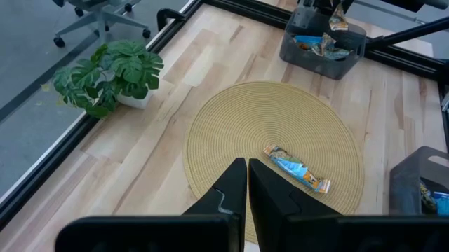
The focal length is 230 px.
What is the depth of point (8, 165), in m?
1.21
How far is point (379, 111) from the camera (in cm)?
55.0
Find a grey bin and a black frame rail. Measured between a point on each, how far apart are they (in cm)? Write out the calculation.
Grey bin: pixel (307, 24), depth ≈ 63.8 cm
Black frame rail: pixel (428, 67), depth ≈ 63.6 cm
Offset across the image ≈ 36.2 cm
Depth offset = 63.8 - 63.6 = 0.2 cm
Total distance = √(offset across the image² + depth offset²) = √(36.2² + 0.2²) = 36.2 cm
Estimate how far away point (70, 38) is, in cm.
173.4
